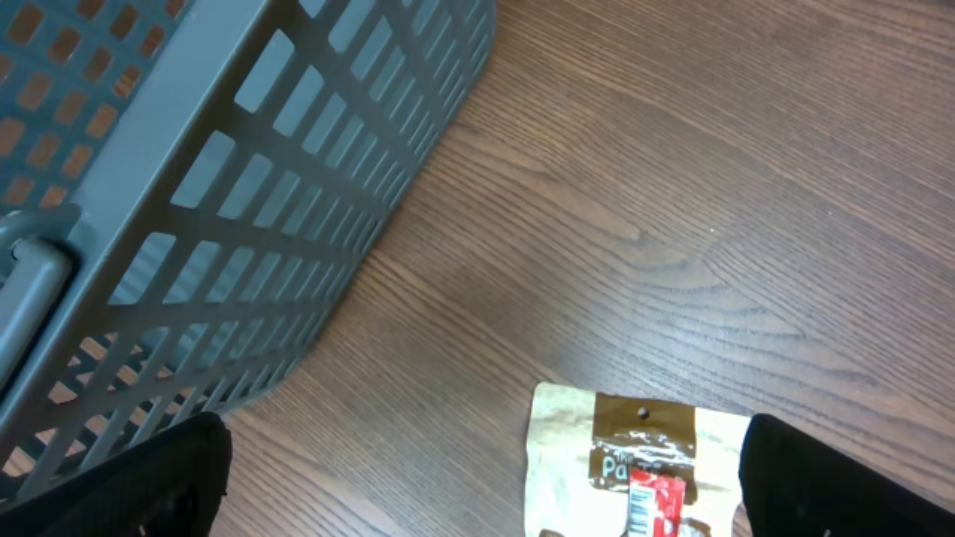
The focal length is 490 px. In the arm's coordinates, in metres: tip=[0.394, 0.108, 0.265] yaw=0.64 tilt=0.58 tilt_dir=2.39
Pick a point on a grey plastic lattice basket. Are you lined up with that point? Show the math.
Grey plastic lattice basket: at (230, 121)
Spot straight below the gripper: (518, 354)
Offset right in the picture ≈ -0.078 m
Offset up in the picture ≈ 0.082 m
Picture right, in the arm's axes = (cos(yaw), sin(yaw)) = (cos(0.64), sin(0.64)) = (0.802, 0.597)
Picture up, in the arm's axes = (-sin(yaw), cos(yaw)) = (-0.597, 0.802)
Move = offset right · picture right + offset up · picture up = -0.078 · (0.802, 0.597) + 0.082 · (-0.597, 0.802) = (-0.112, 0.019) m
New position = tip + move = (0.394, 0.108) + (-0.112, 0.019) = (0.282, 0.127) m
Distance to move = √((-0.112)² + 0.019²) = 0.114 m
Lined up (within 0.02 m)? 0.114 ≥ 0.02, so no
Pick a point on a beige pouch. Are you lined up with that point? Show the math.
Beige pouch: at (599, 434)
Spot straight below the gripper: (518, 354)
Offset right in the picture ≈ 0.058 m
Offset up in the picture ≈ -0.053 m
Picture right, in the arm's axes = (cos(yaw), sin(yaw)) = (cos(0.64), sin(0.64)) = (0.802, 0.597)
Picture up, in the arm's axes = (-sin(yaw), cos(yaw)) = (-0.597, 0.802)
Move = offset right · picture right + offset up · picture up = 0.058 · (0.802, 0.597) + (-0.053) · (-0.597, 0.802) = (0.078, -0.008) m
New position = tip + move = (0.394, 0.108) + (0.078, -0.008) = (0.472, 0.100) m
Distance to move = √(0.078² + (-0.008)²) = 0.078 m
Lined up (within 0.02 m)? 0.078 ≥ 0.02, so no
